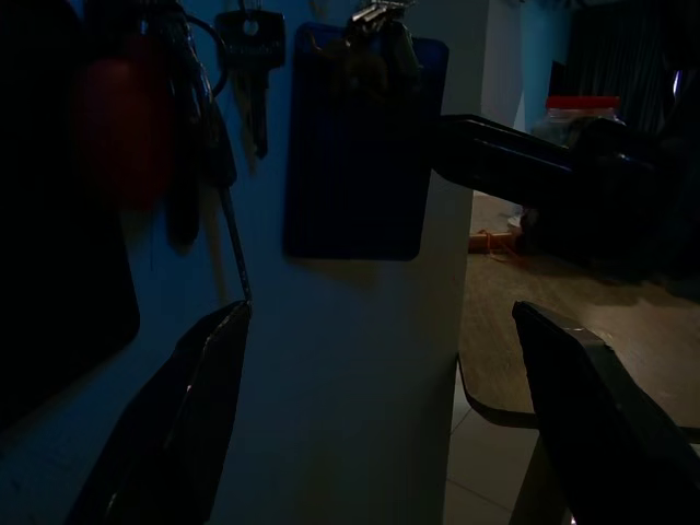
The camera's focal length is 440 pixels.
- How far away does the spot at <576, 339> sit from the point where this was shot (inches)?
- 3.3 inches
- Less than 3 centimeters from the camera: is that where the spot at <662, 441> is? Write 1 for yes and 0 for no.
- 0
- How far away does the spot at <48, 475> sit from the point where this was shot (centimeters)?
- 14.2 centimeters
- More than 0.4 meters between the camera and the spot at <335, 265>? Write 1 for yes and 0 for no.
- 0
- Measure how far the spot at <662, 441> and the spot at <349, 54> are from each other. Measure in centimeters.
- 17.4 centimeters
